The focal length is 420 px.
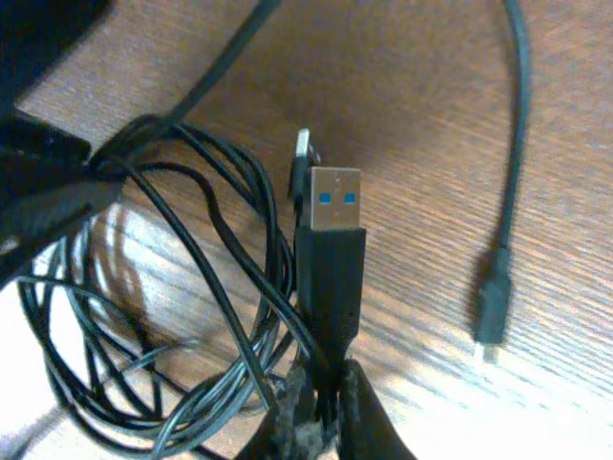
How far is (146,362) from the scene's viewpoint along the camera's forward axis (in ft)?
0.617

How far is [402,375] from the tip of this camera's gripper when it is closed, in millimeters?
74

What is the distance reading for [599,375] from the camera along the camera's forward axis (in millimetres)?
138

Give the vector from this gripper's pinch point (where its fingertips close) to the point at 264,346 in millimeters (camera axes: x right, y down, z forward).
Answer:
(-23, 10, 66)

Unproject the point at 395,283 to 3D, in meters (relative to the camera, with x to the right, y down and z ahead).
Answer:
(0.034, 0.020, 0.157)

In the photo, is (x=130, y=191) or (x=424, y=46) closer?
(x=424, y=46)

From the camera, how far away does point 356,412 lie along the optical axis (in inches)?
2.65

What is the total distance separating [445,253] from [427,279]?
12 mm

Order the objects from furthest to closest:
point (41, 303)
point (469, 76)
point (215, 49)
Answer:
point (41, 303) > point (215, 49) > point (469, 76)

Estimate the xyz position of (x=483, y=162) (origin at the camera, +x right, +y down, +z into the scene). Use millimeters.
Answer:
(64, -24, 145)

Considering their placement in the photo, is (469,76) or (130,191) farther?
(130,191)

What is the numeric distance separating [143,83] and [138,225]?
0.061 metres

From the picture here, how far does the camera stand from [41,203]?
0.433 feet

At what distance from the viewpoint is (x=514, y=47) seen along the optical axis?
14.0 centimetres

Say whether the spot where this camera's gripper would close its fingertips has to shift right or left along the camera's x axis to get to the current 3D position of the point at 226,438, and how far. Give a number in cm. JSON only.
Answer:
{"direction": "left", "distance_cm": 4.1}

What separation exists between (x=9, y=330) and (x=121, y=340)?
2.55 inches

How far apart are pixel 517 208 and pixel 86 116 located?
18.5 centimetres

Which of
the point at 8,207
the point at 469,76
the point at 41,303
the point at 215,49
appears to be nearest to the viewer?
the point at 8,207

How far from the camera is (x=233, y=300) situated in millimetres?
177

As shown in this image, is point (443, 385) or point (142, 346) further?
point (142, 346)

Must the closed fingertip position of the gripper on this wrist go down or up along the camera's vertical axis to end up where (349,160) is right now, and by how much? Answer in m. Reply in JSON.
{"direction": "up", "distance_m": 0.061}

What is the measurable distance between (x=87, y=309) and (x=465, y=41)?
0.636ft

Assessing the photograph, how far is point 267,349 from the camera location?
16.0cm

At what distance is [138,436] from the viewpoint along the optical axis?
18.9cm

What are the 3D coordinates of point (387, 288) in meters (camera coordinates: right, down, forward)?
(0.032, 0.022, 0.158)

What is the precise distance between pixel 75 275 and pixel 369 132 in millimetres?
148

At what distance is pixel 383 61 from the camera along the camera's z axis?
0.502 feet
